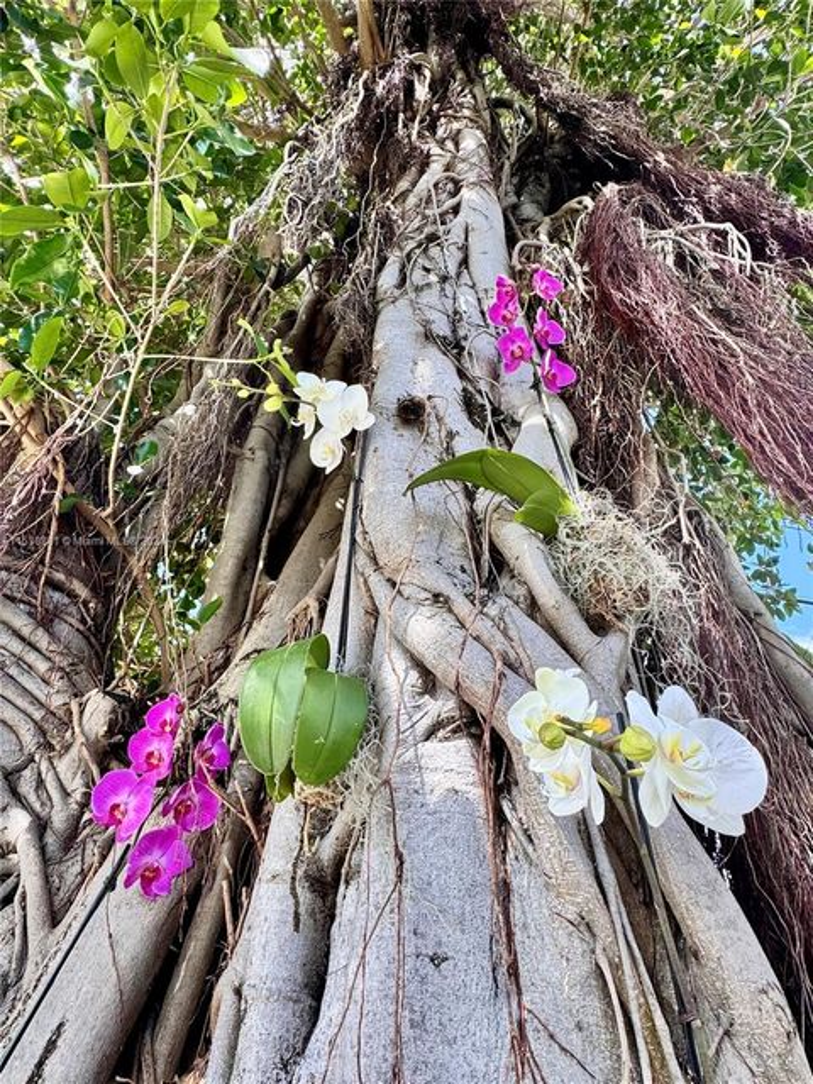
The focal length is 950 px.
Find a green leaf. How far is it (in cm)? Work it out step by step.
Pixel: (508, 485)
Endpoints: (441, 463), (575, 508)
Size in pixels = sqrt((575 - 441)**2 + (508 - 463)**2) = 141 px
Real size ~ 12.8 cm
Depth = focal length * real size / size in pixels = 950 * 12.8 / 141 = 86.2 cm
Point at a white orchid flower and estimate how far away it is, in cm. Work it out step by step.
Pixel: (696, 764)
Endpoints: (632, 693), (744, 829)
Size in pixels = sqrt((744 - 632)**2 + (829 - 693)**2) = 176 px
Real size ~ 11.2 cm
Depth = focal length * real size / size in pixels = 950 * 11.2 / 176 = 60.5 cm
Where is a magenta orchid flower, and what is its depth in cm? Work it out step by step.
Pixel: (122, 801)
Endpoints: (116, 840), (129, 769)
Size in pixels = sqrt((129 - 116)**2 + (840 - 769)**2) = 72 px
Real size ~ 6.2 cm
Depth = focal length * real size / size in pixels = 950 * 6.2 / 72 = 81.8 cm
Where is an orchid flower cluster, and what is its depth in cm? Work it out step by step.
Pixel: (651, 749)
Endpoints: (508, 718), (766, 786)
Size in pixels = sqrt((766 - 508)**2 + (786 - 718)**2) = 267 px
Real size ~ 17.1 cm
Depth = focal length * real size / size in pixels = 950 * 17.1 / 267 = 60.8 cm
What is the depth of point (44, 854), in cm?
93.3
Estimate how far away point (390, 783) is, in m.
0.74
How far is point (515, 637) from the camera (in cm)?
80.0
